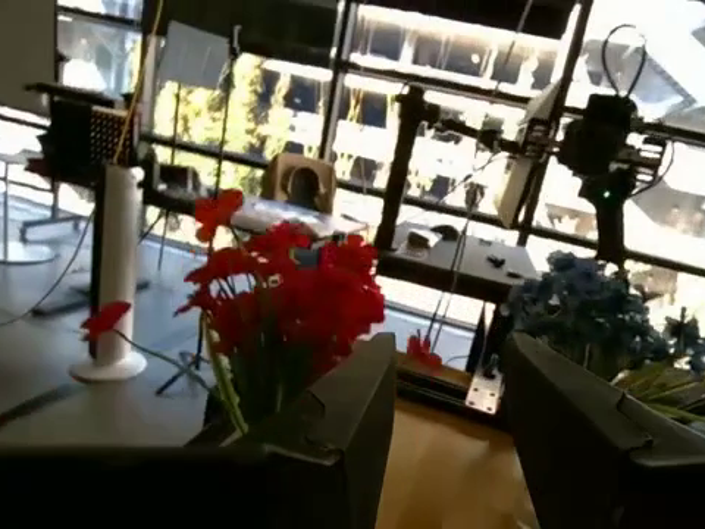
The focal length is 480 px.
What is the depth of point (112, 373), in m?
2.208
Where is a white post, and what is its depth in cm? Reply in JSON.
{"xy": [118, 252], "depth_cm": 208.6}
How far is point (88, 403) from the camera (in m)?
2.010
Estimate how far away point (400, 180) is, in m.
1.192
